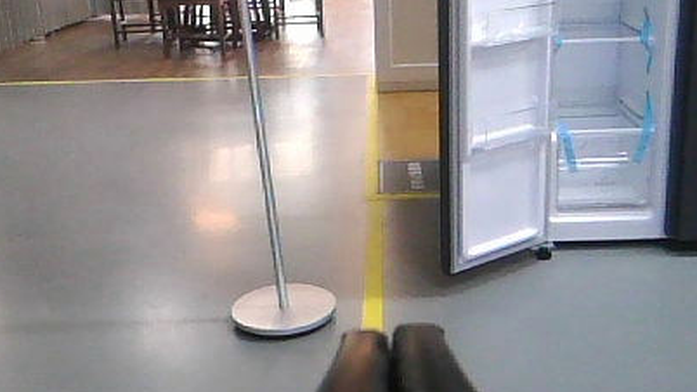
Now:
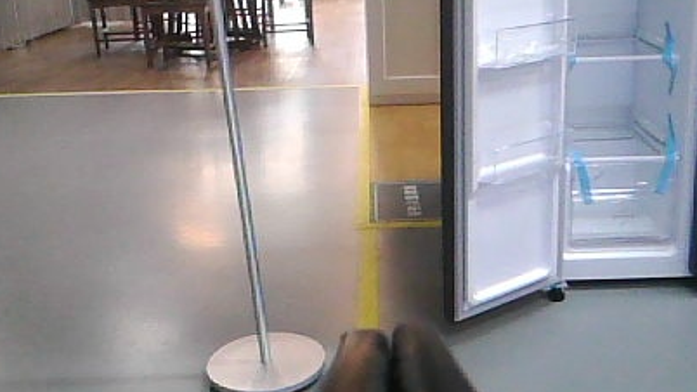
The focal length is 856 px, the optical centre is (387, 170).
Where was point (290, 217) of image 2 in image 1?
[302, 190]
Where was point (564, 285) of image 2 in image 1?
[551, 245]
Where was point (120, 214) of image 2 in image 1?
[146, 187]
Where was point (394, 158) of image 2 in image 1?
[399, 139]
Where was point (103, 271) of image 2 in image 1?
[133, 235]
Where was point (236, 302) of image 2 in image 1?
[257, 259]
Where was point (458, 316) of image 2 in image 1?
[454, 269]
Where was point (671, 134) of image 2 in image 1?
[648, 109]
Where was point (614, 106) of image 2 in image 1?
[600, 86]
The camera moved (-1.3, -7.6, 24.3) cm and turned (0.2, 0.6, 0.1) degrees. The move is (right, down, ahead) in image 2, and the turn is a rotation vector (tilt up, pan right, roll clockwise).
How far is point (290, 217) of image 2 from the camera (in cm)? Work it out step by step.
Match in image 1: (302, 190)
Lens distortion: small
With the camera's turn undone = (302, 190) rotated by (-0.2, -0.6, -0.1) degrees = (293, 193)
Shift in y = 193 − 217 = -24 px
Pixels from centre = 193 − 170 = 23 px
Depth = (focal length × move down − pixels from centre × move ahead) ÷ shift = (856 × (-7.6) − 23 × 24.3) ÷ (-24) = (-6505.6 − 558.9) ÷ (-24) = -7064.5 ÷ (-24) = 294.4 cm
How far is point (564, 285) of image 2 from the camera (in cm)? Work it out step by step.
Match in image 1: (551, 245)
Lens distortion: small
With the camera's turn undone = (551, 245) rotated by (-0.2, -0.6, -0.1) degrees = (542, 248)
Shift in y = 248 − 285 = -37 px
Pixels from centre = 248 − 170 = 78 px
Depth = (focal length × move down − pixels from centre × move ahead) ÷ shift = (856 × (-7.6) − 78 × 24.3) ÷ (-37) = (-6505.6 − 1895.4) ÷ (-37) = -8401 ÷ (-37) = 227.1 cm
